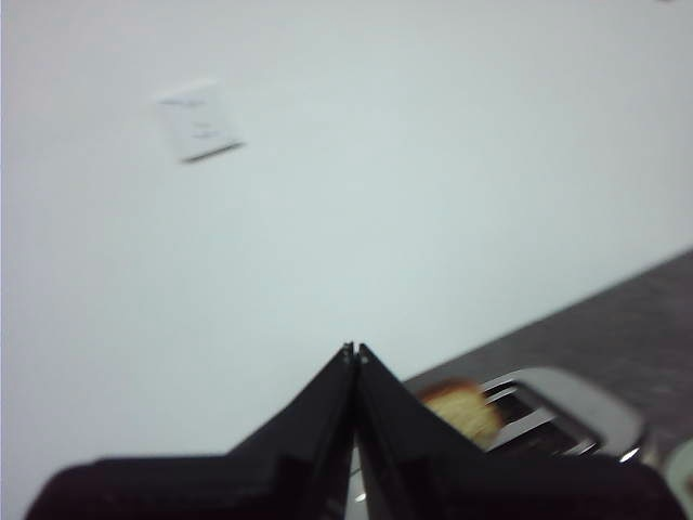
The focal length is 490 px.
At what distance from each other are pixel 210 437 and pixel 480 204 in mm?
606

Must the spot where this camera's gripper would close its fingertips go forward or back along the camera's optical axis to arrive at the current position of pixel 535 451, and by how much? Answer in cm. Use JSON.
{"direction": "forward", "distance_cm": 26.2}

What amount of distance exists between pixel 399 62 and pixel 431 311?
427 mm

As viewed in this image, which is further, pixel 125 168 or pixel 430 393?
pixel 125 168

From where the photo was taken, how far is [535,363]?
0.823m

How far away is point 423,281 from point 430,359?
14.8cm

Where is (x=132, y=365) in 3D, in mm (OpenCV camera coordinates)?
(-341, 161, 759)

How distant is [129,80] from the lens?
0.706 m

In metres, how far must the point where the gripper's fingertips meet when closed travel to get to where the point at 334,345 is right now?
0.721

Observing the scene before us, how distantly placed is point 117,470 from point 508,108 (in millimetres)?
901

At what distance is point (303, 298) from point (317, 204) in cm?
15.8

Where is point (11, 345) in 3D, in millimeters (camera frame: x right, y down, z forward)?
(-494, 121, 710)

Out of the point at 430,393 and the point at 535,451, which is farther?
the point at 430,393

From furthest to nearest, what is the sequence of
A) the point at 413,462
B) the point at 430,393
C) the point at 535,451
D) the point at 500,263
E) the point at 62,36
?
the point at 500,263
the point at 62,36
the point at 430,393
the point at 535,451
the point at 413,462

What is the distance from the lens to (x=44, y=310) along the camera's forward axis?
2.347 ft

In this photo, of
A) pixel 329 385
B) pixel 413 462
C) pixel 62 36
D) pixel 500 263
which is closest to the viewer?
pixel 413 462

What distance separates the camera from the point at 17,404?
0.723 m

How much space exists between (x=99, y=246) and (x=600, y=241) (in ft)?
2.895

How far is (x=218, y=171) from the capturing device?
75.3 centimetres

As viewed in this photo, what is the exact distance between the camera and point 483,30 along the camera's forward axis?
2.698 feet

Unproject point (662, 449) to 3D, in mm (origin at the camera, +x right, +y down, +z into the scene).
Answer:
(354, 217, 567)

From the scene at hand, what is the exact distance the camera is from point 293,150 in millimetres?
777

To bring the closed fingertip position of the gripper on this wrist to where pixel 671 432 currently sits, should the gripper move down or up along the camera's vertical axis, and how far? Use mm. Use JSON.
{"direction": "down", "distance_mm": 176}

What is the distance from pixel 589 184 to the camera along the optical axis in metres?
0.928

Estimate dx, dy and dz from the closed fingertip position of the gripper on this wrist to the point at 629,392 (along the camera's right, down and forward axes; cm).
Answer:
(37.0, 15.1, 53.3)

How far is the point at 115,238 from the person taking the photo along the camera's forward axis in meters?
0.728
